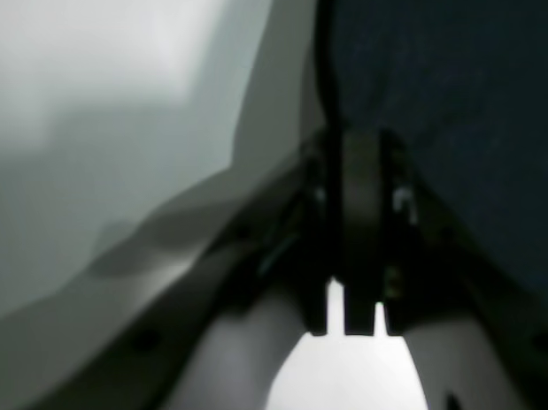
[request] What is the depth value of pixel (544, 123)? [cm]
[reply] around 14.3 centimeters
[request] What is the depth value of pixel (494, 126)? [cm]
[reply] around 14.0 centimeters
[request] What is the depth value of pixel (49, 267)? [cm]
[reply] around 12.7 centimeters
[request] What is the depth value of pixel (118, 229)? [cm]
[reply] around 13.0 centimeters
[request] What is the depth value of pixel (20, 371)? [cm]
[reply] around 12.7 centimeters
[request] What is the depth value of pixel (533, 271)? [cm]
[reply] around 14.1 centimeters
